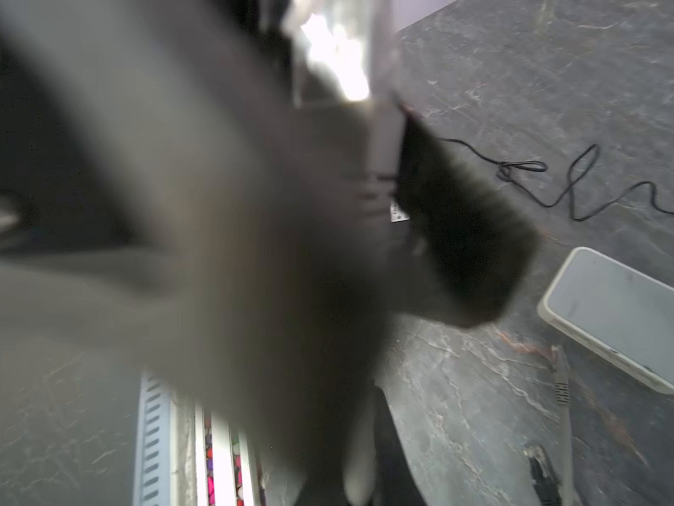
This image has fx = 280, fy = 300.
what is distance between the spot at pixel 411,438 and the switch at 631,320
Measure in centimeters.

Straight line: 19.9 cm.

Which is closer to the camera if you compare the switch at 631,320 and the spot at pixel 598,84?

It's the switch at 631,320.

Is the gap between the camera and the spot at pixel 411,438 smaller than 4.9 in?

No.

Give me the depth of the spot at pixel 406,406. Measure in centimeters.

Approximately 26.0 cm.

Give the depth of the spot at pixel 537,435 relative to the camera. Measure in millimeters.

The depth is 221 mm.

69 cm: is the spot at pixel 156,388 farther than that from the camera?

No.

